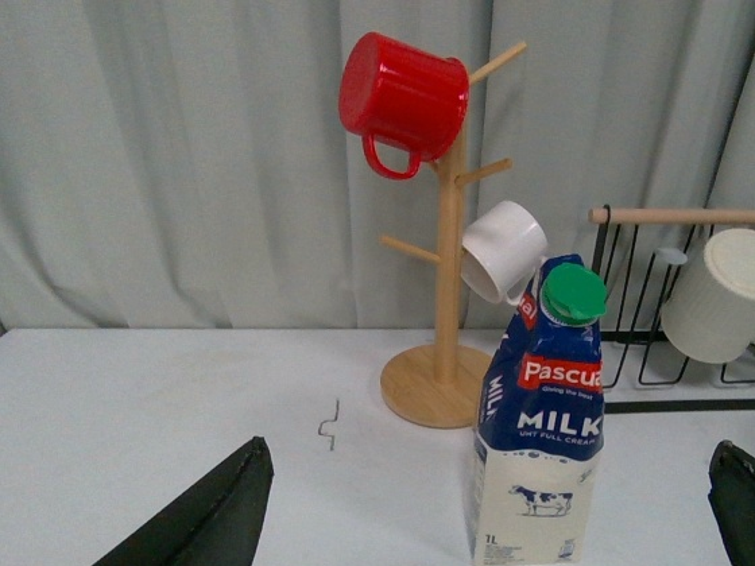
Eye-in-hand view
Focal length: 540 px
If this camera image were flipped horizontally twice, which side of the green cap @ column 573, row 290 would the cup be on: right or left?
Left
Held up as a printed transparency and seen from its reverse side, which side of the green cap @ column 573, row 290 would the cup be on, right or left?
Right
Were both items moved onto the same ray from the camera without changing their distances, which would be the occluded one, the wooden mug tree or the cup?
The wooden mug tree
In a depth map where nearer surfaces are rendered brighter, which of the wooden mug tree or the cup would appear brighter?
The cup
